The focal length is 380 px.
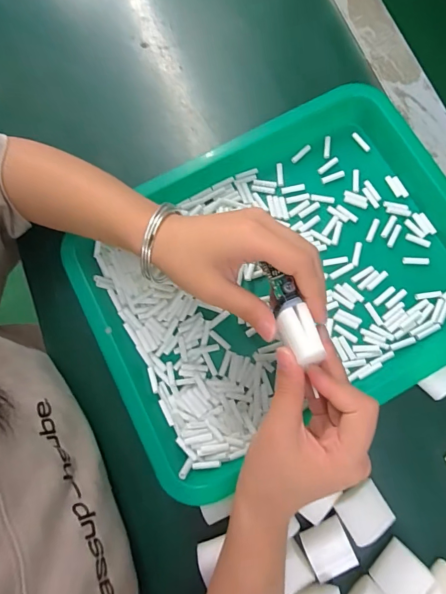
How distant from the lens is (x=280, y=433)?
225mm

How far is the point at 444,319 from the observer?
311mm

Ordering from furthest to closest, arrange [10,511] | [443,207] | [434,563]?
[443,207], [434,563], [10,511]

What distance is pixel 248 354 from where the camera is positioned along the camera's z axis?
33.0cm

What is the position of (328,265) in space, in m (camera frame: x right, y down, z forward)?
(0.099, -0.030, 0.335)

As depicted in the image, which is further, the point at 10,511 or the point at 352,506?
the point at 352,506

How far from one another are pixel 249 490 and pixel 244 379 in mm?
105

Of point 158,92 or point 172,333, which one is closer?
point 172,333

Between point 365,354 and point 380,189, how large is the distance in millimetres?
157

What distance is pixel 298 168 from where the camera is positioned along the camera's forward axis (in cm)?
36.0

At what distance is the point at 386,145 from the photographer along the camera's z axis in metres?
0.34

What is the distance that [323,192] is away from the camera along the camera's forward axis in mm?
347

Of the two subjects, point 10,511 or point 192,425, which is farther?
point 192,425

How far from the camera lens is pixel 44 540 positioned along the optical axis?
0.24 meters

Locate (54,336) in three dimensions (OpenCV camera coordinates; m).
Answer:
(-0.149, 0.035, 0.371)

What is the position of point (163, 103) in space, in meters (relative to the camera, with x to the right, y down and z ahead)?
(-0.057, -0.200, 0.391)

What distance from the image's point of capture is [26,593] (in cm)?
21.4

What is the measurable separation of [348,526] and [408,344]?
0.495ft

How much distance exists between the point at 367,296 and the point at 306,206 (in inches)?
3.97

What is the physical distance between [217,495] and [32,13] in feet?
1.73

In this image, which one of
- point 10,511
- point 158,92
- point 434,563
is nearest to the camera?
point 10,511

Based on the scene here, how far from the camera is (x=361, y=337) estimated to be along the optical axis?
0.32m

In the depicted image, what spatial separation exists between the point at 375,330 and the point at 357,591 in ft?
0.65
